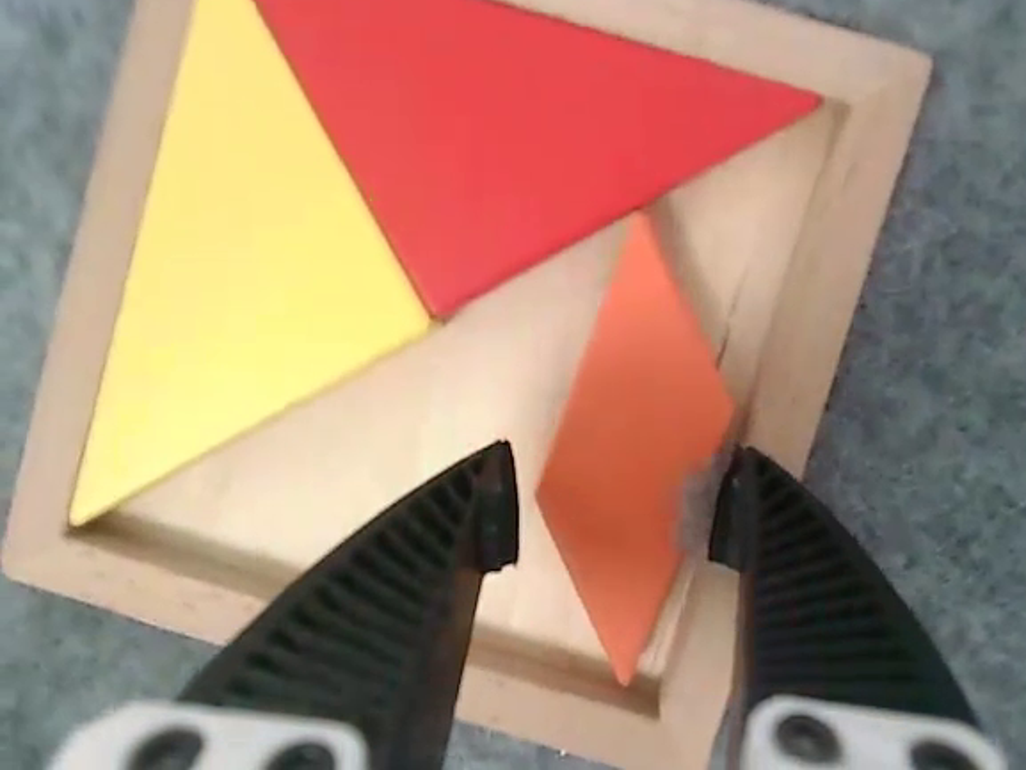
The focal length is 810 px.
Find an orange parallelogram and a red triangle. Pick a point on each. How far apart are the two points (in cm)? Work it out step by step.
Orange parallelogram: at (633, 424), depth ≈ 13.5 cm
Red triangle: at (496, 114), depth ≈ 13.6 cm
Offset across the image ≈ 5.7 cm
Depth offset = 13.6 − 13.5 = 0.1 cm
Total distance = √(offset across the image² + depth offset²) = √(5.7² + 0.1²) = 5.7 cm
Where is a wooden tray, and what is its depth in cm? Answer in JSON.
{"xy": [875, 182], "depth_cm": 12.9}
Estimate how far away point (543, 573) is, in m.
0.144
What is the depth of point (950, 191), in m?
0.129
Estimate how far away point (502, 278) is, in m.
0.137
